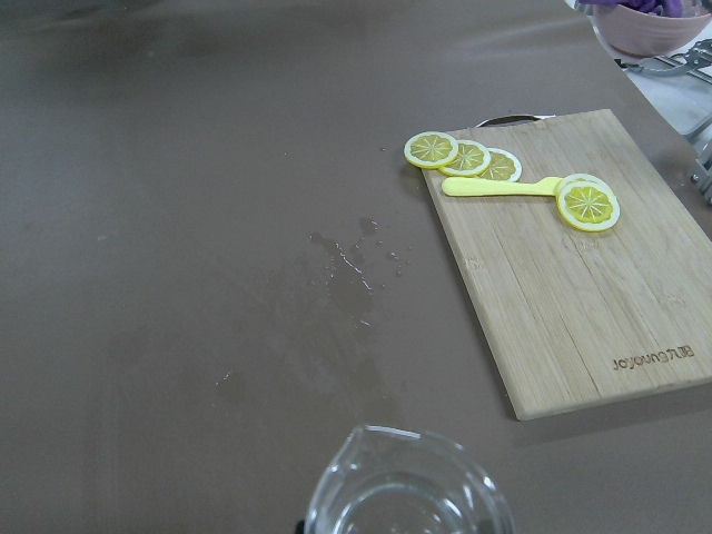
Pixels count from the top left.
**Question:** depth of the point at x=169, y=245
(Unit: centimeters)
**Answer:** 51.3 centimeters

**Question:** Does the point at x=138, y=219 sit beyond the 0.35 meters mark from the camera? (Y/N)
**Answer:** Y

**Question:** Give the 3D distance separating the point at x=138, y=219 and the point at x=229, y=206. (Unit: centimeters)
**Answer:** 9.4 centimeters

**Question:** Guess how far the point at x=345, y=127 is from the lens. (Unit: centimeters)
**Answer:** 61.8 centimeters

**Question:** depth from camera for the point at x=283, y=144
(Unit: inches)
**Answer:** 23.7 inches

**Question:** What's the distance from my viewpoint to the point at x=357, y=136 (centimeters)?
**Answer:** 61.0 centimeters

